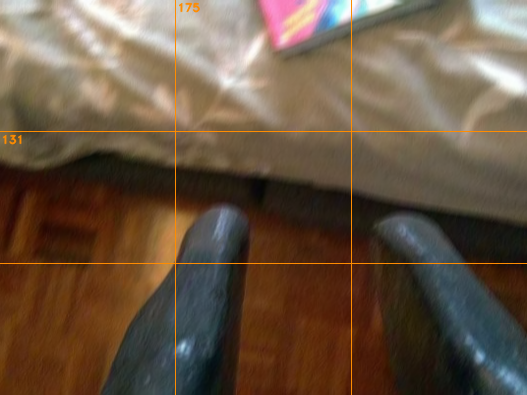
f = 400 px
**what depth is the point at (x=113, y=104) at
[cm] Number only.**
33.9

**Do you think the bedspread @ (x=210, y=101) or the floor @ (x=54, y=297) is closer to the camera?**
bedspread

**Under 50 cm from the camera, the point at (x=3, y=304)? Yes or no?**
No.

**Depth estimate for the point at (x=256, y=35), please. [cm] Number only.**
29.9

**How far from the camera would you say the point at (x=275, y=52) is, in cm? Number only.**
29.5

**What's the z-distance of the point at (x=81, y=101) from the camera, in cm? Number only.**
34.6

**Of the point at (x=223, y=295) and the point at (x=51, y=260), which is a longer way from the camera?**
point at (x=51, y=260)

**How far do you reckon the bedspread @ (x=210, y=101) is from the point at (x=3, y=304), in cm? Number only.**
79.9

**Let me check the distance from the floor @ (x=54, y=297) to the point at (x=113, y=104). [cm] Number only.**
64.5

